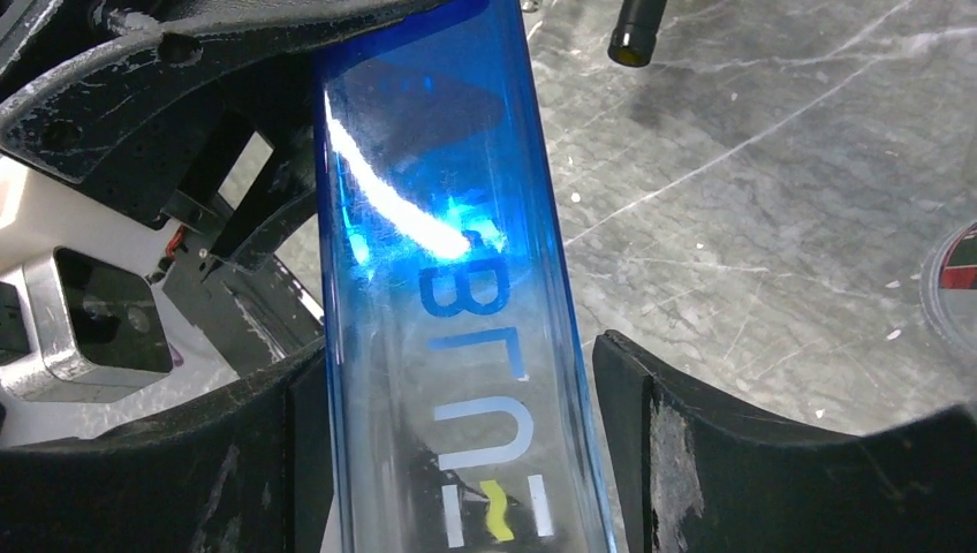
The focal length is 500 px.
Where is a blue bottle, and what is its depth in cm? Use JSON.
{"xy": [469, 469], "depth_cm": 11.0}
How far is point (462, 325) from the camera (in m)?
0.114
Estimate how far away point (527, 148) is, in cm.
12.3
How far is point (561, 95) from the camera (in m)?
0.398
